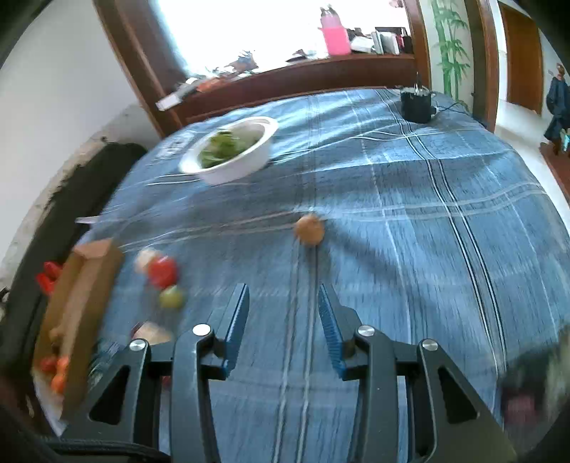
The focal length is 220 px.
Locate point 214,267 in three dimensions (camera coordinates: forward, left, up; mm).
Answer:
(209, 67, -32)

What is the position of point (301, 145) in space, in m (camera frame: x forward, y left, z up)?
(0.312, -0.029, 0.136)

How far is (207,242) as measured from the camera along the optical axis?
9.30 inches

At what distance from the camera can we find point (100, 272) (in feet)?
0.735

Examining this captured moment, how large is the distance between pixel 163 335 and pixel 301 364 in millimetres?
121

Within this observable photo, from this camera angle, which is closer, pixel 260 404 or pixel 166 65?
pixel 260 404

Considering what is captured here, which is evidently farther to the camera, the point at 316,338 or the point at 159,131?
the point at 159,131

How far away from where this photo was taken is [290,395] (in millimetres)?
117

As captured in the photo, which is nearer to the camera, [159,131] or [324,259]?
[324,259]

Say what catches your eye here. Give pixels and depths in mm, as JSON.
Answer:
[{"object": "small tan fruit", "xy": [309, 230], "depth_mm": 185}]

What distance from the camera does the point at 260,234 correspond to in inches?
8.65

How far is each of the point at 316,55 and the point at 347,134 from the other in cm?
49.8

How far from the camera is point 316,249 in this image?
0.188 metres

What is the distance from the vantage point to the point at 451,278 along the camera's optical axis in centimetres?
12.8

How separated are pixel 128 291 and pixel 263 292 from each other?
0.639ft

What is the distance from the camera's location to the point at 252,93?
67.2cm

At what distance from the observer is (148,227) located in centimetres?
30.1

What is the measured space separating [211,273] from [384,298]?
15.7 centimetres
